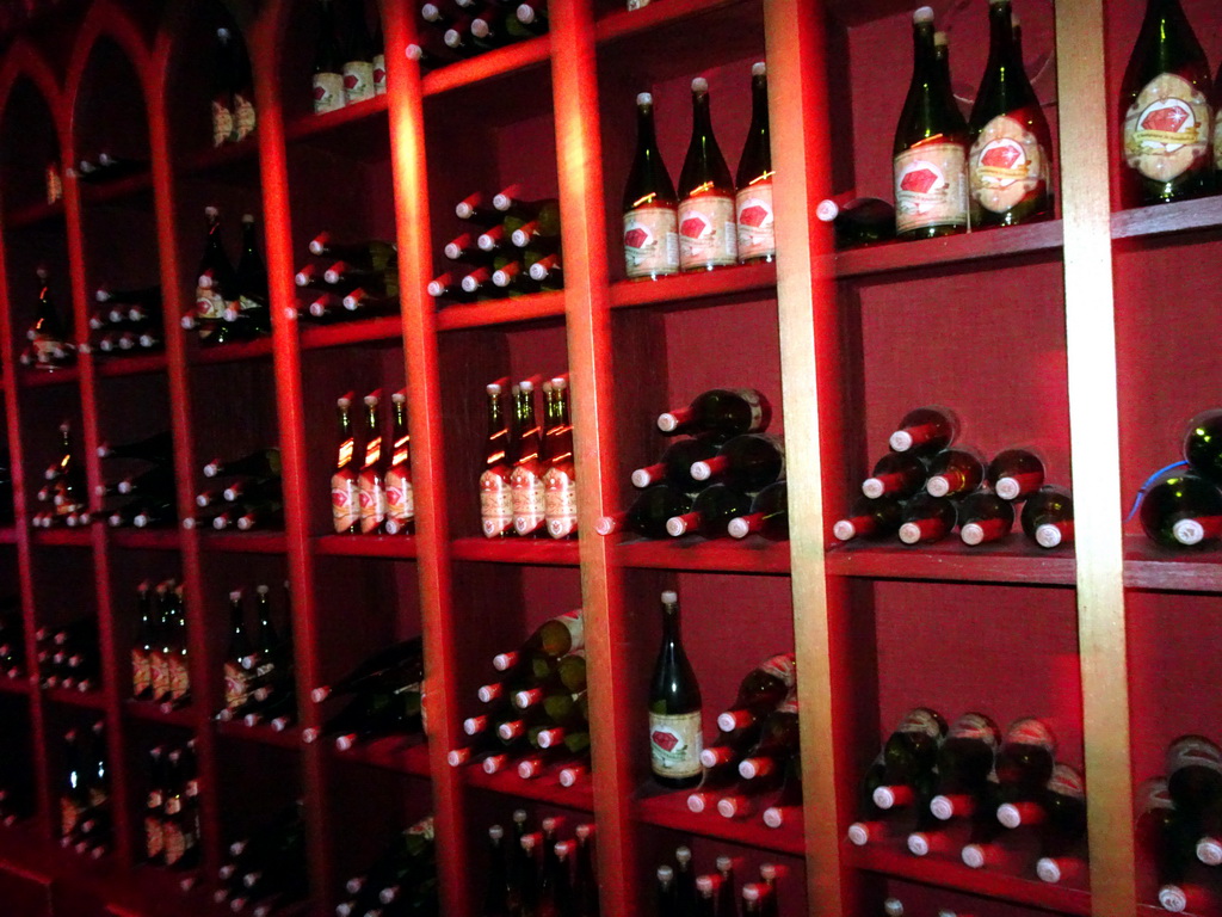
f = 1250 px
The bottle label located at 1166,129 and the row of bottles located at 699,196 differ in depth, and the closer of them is the bottle label.
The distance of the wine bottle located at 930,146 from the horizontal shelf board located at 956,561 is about 1.7 feet.
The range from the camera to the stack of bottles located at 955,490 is 5.4 feet.
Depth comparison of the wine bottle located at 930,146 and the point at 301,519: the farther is the point at 301,519.
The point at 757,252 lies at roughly 5.7 feet from the camera.
